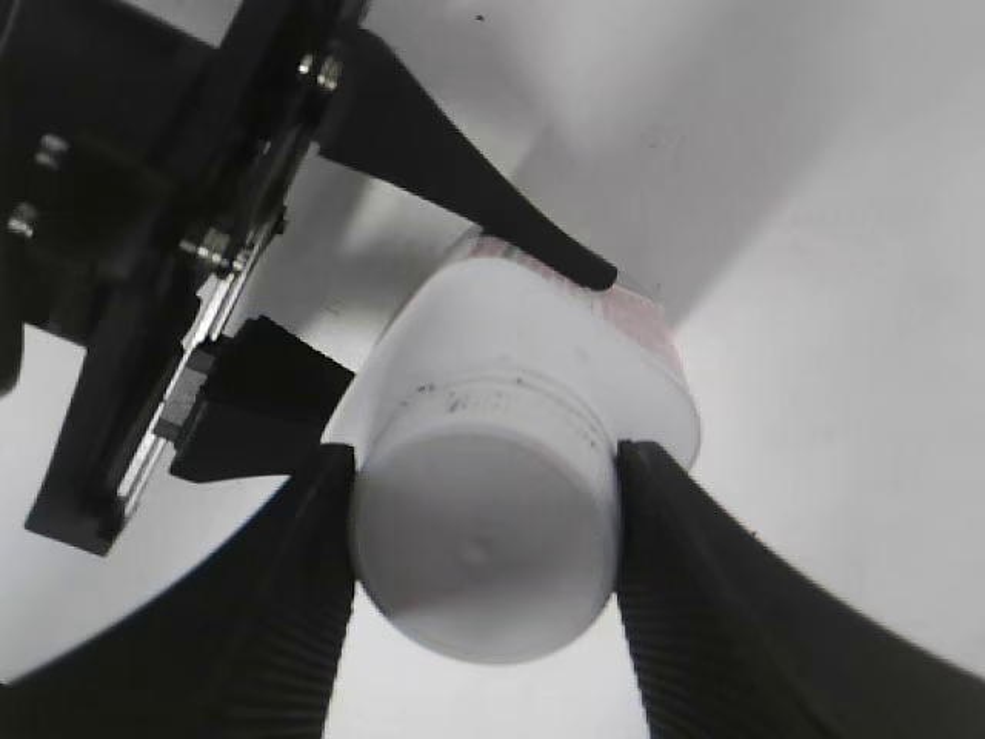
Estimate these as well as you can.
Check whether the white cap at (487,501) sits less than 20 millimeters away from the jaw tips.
No.
